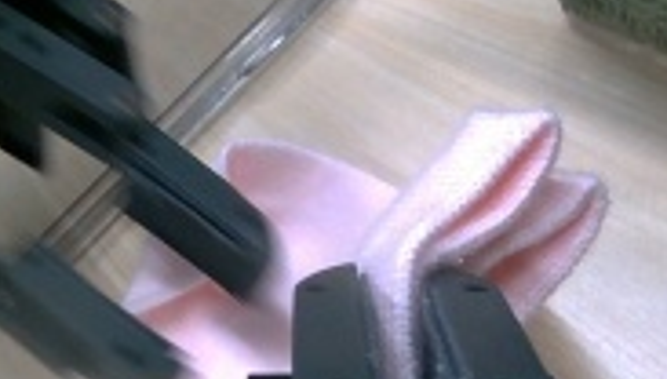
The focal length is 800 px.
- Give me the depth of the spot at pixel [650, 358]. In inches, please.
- 6.2 in
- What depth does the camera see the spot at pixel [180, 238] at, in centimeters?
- 17.4 cm
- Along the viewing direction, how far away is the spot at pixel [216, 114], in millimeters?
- 269 mm
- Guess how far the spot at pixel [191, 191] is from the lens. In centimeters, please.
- 16.9 cm
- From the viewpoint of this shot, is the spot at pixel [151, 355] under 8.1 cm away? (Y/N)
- N
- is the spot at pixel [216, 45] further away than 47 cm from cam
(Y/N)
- N
